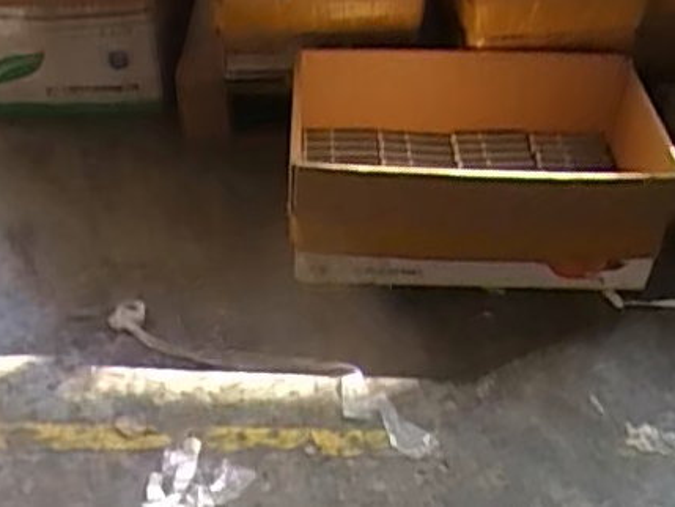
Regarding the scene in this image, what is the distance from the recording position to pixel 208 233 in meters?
1.52

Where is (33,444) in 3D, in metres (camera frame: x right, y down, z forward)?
(-0.407, 0.256, 1.184)

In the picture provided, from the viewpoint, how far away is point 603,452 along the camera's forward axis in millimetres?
1198

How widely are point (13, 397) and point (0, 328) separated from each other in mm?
141

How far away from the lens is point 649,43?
1.55 metres

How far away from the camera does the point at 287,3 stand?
4.684 feet

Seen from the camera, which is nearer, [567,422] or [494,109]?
[567,422]

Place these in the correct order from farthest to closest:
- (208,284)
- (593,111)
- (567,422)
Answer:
(593,111) → (208,284) → (567,422)

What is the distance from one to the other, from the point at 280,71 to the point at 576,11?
52.0cm

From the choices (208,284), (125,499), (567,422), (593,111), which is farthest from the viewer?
(593,111)

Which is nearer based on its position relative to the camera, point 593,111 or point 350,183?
point 350,183

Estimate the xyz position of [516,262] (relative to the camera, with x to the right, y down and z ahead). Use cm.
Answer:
(27.4, 1.3, 136.3)

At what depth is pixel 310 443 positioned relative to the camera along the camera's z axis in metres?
1.19

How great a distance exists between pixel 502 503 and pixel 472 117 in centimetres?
71.7

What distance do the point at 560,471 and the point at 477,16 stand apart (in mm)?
763

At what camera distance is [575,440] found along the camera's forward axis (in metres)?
1.22

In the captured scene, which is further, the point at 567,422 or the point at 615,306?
the point at 615,306

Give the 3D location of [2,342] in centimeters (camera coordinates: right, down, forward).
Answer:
(-50.0, 13.3, 131.6)

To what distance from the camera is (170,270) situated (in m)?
1.43

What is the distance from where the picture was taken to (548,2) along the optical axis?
151.2 cm

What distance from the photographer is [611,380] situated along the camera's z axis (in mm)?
1292

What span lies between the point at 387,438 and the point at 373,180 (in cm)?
36.4

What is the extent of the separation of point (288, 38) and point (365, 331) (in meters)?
0.54
